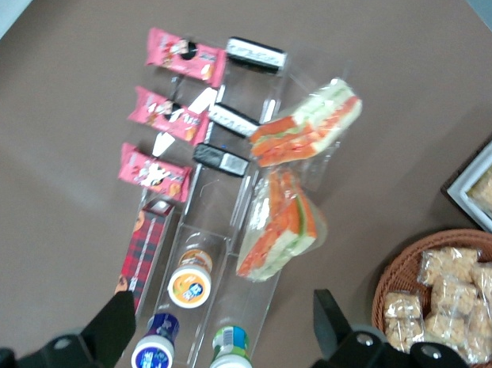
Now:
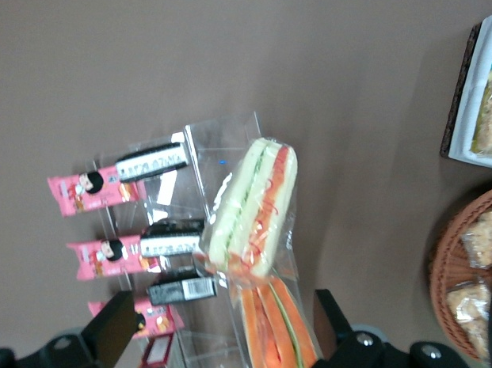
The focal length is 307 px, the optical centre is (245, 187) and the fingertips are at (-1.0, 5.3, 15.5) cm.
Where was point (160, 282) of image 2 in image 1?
[208, 145]
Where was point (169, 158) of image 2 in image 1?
[269, 58]
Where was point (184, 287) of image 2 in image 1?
[224, 158]
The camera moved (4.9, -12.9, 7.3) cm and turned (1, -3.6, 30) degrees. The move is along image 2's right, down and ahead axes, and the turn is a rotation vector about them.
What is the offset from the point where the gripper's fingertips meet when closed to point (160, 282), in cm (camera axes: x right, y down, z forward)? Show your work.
In image 1: (208, 145)
Lens distortion: small
With the camera's turn undone = (208, 145) rotated by (-1, 3.6, -30) degrees = (212, 169)
Disparity in y = 169 - 282 = -113 px
Pixels from centre = 169 - 187 = -18 px
Depth = (focal length * move down - pixels from centre * move ahead) / disparity = (307 * (-12.9) - (-18) * 7.3) / (-113) = (-3960.3 - (-131.4)) / (-113) = -3828.9 / (-113) = 33.9 cm
Right of the camera = (x - centre x) * depth / focal length = (160 - 245) * 33.9 / 307 = -9.4 cm
Down from the camera = (y - centre y) * depth / focal length = (282 - 187) * 33.9 / 307 = 10.5 cm
From the fingertips = (right, down, depth) - fingertips = (-9.4, 10.5, 33.9) - (-1.0, 5.3, 15.5) = (-8.4, 5.2, 18.4) cm
Between the fingers? no
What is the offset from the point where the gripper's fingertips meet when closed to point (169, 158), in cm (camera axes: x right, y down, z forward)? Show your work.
In image 1: (269, 58)
Lens distortion: small
With the camera's turn undone = (269, 58) rotated by (-1, 3.6, -30) degrees = (221, 64)
Disparity in y = 64 - 158 = -94 px
Pixels from centre = 64 - 187 = -123 px
Depth = (focal length * move down - pixels from centre * move ahead) / disparity = (307 * (-12.9) - (-123) * 7.3) / (-94) = (-3960.3 - (-897.9)) / (-94) = -3062.4 / (-94) = 32.6 cm
Right of the camera = (x - centre x) * depth / focal length = (169 - 245) * 32.6 / 307 = -8.1 cm
Down from the camera = (y - centre y) * depth / focal length = (158 - 187) * 32.6 / 307 = -3.1 cm
From the fingertips = (right, down, depth) - fingertips = (-8.1, -3.1, 32.6) - (-1.0, 5.3, 15.5) = (-7.1, -8.4, 17.1) cm
Between the fingers? no
